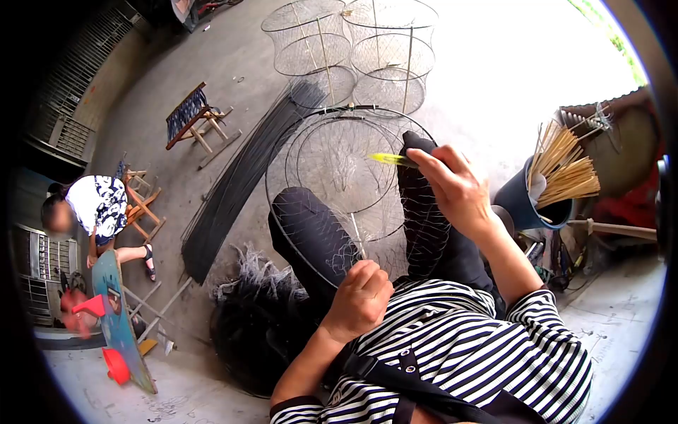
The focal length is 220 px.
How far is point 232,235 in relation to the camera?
879mm

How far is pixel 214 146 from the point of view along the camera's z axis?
38.50 inches

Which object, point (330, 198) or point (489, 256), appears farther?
point (330, 198)

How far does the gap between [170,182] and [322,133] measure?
39.83 inches

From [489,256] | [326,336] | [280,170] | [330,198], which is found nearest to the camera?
[489,256]

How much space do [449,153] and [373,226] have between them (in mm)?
528

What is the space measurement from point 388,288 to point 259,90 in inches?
47.44

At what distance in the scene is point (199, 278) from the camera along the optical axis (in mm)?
881

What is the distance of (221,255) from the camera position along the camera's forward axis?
868 mm

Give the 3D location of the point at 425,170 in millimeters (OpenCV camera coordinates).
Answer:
(100, -48, 239)

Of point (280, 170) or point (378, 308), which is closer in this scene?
point (378, 308)

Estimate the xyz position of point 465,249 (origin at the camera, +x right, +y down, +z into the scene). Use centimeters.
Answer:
(23.7, 7.3, 36.2)

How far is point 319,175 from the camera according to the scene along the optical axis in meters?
0.841

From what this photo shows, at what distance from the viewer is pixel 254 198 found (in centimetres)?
91.0

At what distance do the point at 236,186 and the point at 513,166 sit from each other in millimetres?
1256

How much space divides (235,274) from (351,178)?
25.68 inches

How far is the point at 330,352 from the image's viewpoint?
0.289 meters

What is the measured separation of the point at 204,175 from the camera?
988 mm

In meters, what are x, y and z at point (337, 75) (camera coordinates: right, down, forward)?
(-0.018, -0.693, 0.953)

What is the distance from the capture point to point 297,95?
36.77 inches

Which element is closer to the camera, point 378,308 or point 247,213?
point 378,308

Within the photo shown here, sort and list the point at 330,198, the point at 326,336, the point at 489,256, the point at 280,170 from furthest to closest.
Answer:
the point at 280,170 → the point at 330,198 → the point at 326,336 → the point at 489,256

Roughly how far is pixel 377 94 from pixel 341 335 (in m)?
0.943
